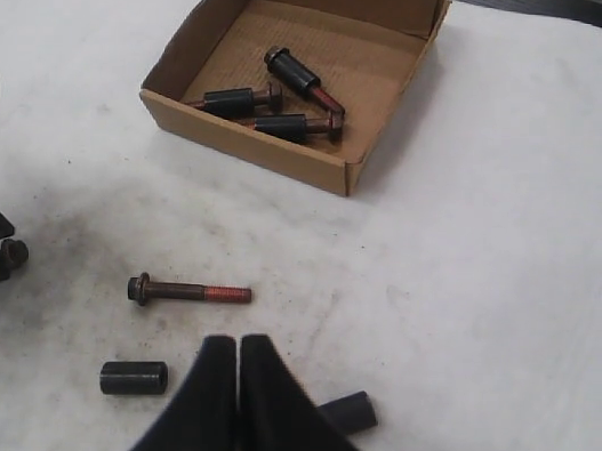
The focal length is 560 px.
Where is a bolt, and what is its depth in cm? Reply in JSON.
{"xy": [143, 290], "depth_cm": 33.8}
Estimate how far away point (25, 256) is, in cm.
37.5
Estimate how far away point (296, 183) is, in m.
0.370
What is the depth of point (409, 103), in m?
0.385
